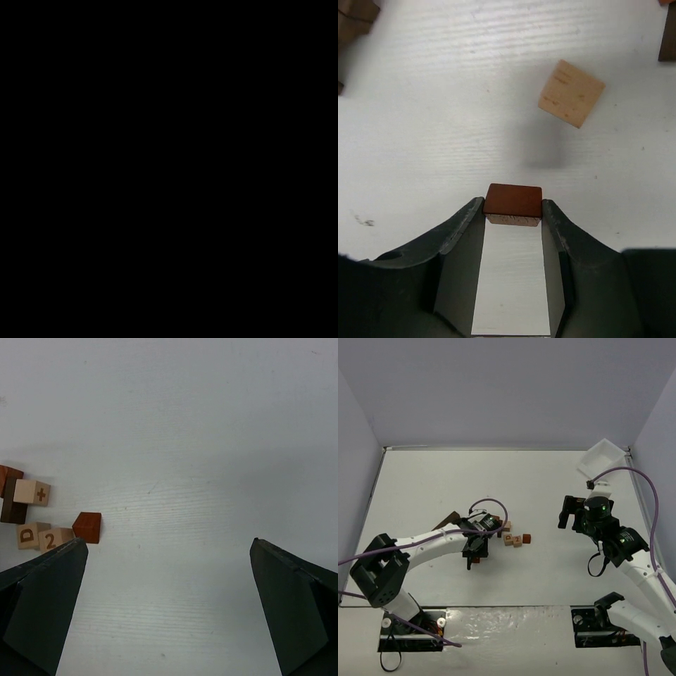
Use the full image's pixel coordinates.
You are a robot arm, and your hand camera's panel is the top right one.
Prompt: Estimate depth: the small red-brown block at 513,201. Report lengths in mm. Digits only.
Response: 146

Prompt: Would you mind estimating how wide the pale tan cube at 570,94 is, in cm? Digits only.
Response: 3

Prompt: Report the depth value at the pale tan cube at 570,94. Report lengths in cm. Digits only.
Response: 16

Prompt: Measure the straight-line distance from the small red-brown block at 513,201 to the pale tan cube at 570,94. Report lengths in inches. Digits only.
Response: 3

